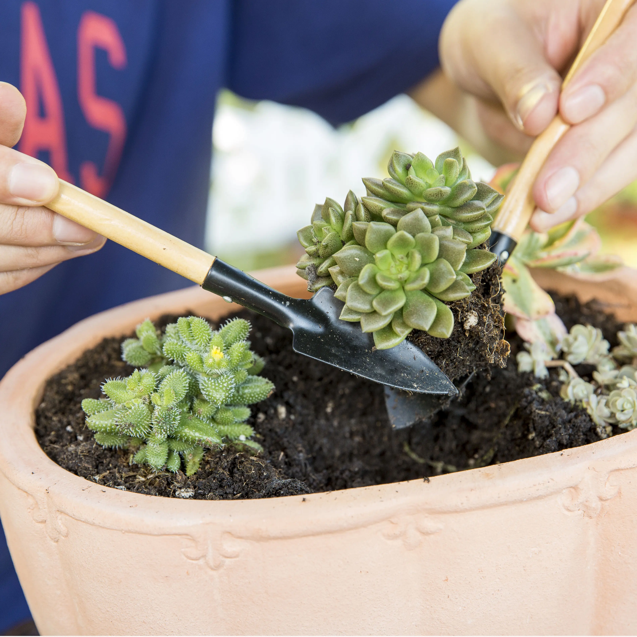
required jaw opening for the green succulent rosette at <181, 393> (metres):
0.076
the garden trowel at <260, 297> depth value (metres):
0.352
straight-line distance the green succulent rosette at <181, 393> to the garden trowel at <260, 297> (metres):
0.051
